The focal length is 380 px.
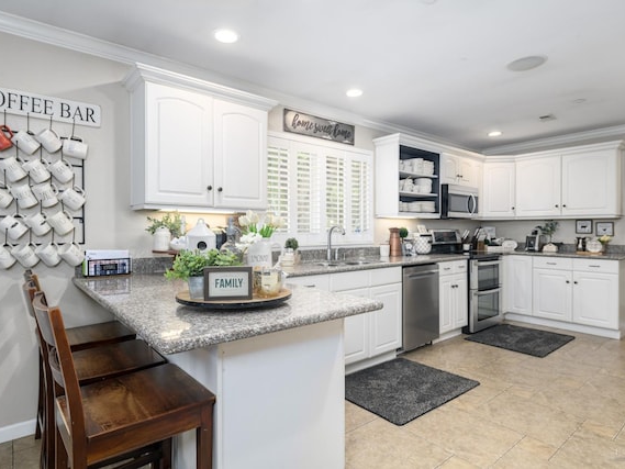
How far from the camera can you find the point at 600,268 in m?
4.38

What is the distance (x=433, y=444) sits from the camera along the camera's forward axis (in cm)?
222

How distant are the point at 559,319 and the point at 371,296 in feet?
9.41

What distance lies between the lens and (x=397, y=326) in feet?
11.9

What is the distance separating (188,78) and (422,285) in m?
2.84

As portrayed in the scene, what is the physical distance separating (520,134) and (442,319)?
293cm

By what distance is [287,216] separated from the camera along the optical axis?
364 cm

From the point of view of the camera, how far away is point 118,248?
8.71ft

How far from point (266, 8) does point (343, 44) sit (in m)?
0.67

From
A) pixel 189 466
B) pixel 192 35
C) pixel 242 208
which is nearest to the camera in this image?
pixel 189 466

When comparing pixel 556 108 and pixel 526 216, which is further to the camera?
pixel 526 216

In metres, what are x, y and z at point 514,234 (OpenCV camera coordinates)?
(3.06, 0.00, 5.78)

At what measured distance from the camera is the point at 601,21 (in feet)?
7.90

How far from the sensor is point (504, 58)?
9.54 ft

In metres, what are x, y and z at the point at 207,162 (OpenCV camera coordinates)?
(-0.78, -0.54, 2.75)

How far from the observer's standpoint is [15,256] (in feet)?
7.36

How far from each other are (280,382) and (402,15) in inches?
86.8

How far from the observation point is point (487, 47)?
8.93 feet

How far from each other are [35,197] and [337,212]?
8.76ft

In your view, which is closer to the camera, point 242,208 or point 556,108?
point 242,208

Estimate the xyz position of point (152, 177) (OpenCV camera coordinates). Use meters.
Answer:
(-1.08, -0.39, 2.50)

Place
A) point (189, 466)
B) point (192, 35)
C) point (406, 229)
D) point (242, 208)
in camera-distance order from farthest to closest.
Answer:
point (406, 229), point (242, 208), point (192, 35), point (189, 466)

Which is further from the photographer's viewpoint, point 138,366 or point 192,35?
point 192,35
